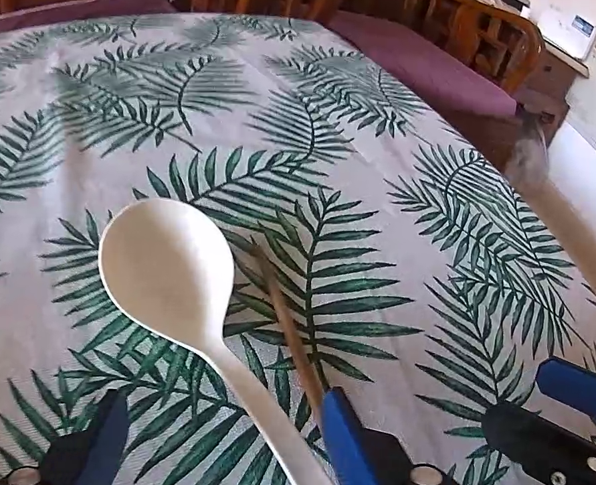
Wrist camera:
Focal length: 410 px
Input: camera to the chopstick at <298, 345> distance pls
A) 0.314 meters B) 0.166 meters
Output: B
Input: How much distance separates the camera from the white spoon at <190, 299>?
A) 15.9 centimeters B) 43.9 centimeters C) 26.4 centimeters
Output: A
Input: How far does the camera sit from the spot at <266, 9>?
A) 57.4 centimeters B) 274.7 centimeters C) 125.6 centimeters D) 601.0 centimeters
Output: A
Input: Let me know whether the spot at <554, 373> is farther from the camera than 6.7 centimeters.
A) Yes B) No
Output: A
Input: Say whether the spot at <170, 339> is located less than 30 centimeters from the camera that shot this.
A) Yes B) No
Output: A
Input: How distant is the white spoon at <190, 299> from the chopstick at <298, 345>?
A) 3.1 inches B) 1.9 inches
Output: B
